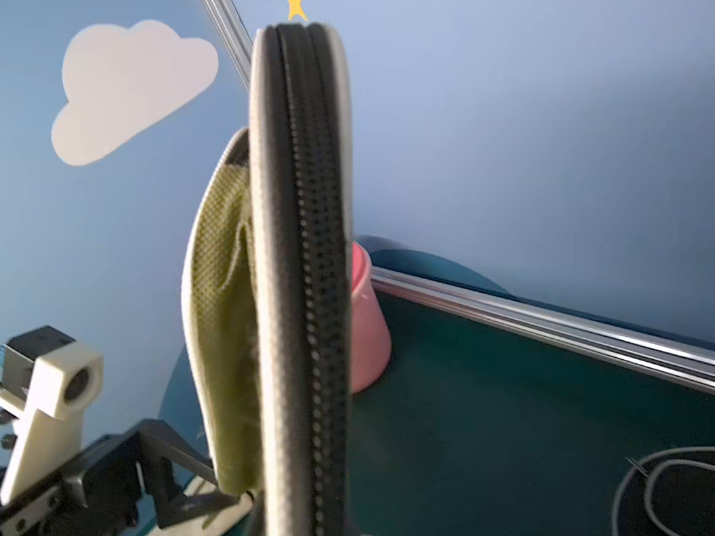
**Question:** How far would I have to move to get from pixel (90, 185) to pixel (697, 428) in a straight line (centimetres)? Answer in a sentence.
**Answer:** It comes to 87.4 cm.

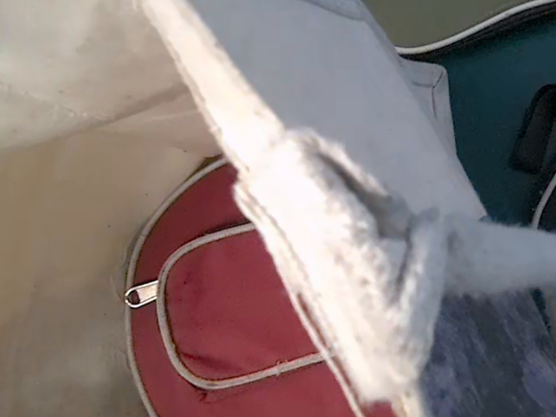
**Question:** How far would I have to move to get from pixel (256, 348) to pixel (406, 11) in a straight line (centimetres)? Answer in a sentence.
**Answer:** It comes to 22.2 cm.

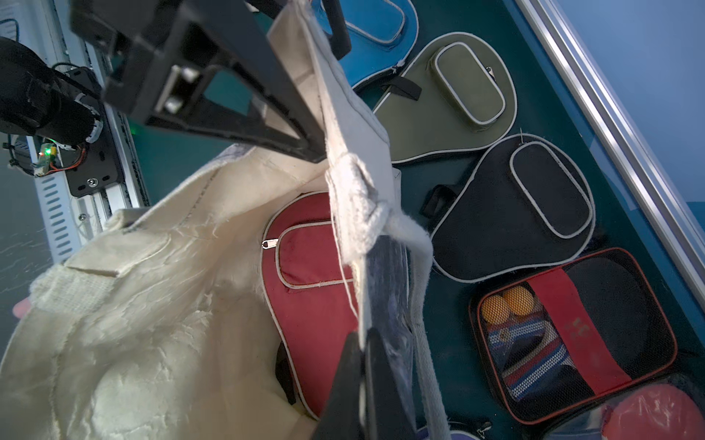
**Question:** How far would I have to move to get from pixel (273, 105) to pixel (500, 209) in a straight line (centimetres)? Answer in a sentence.
**Answer:** It comes to 37.7 cm.

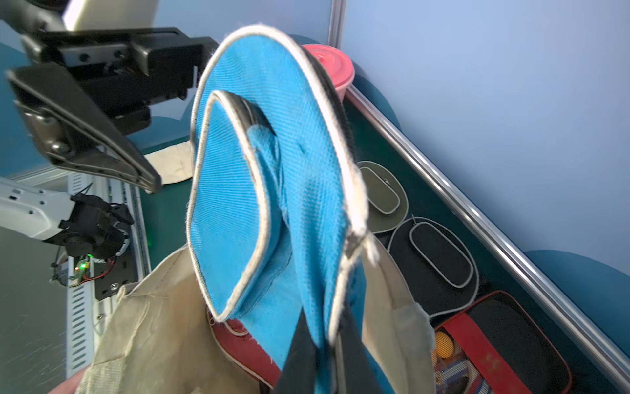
**Question:** How far would I have to move to get from pixel (545, 220) to pixel (556, 23) in a straight line (centimetres)? Answer in a sentence.
**Answer:** It comes to 33.1 cm.

